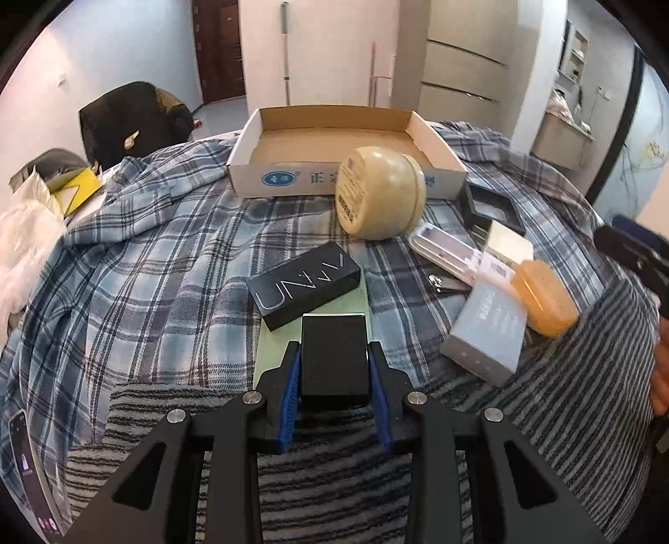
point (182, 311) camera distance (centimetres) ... 15.8
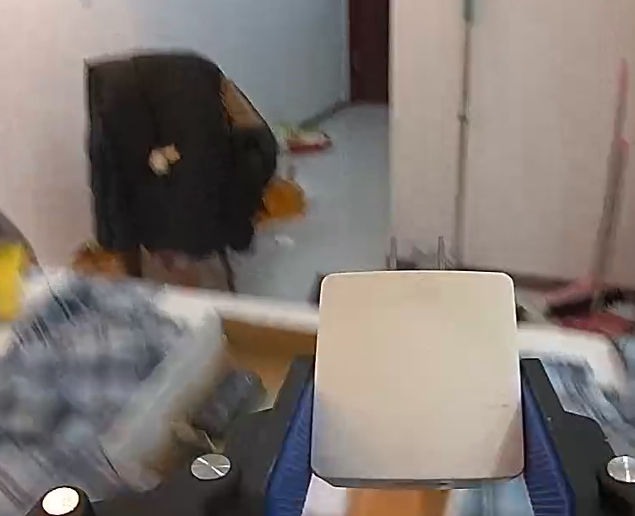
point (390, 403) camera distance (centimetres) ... 10.6
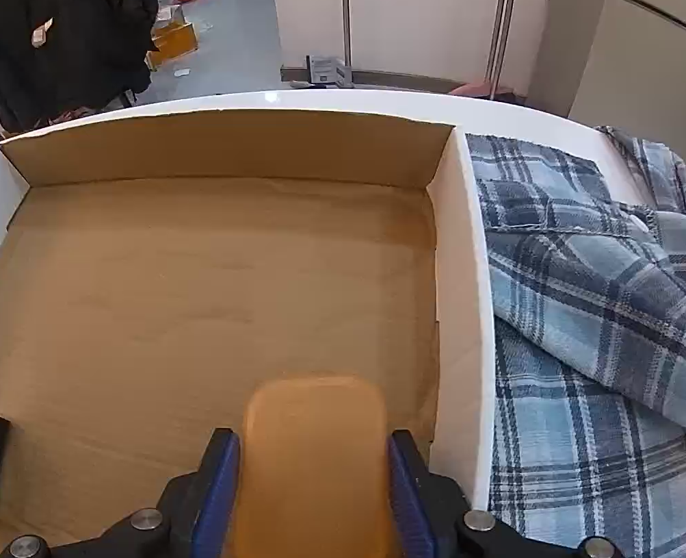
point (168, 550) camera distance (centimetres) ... 6.2
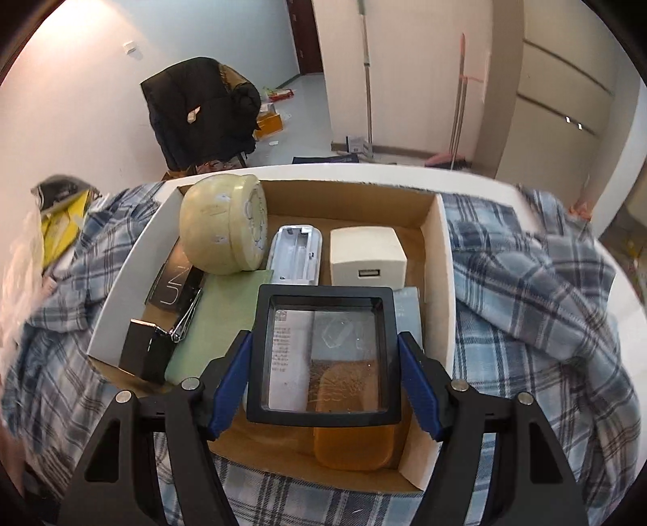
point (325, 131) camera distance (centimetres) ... 177.9
